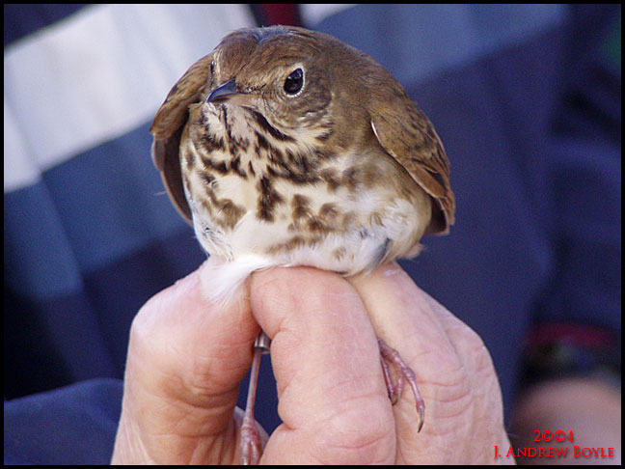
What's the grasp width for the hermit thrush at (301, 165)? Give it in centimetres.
6.2
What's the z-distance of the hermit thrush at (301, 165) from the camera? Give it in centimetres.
21.8
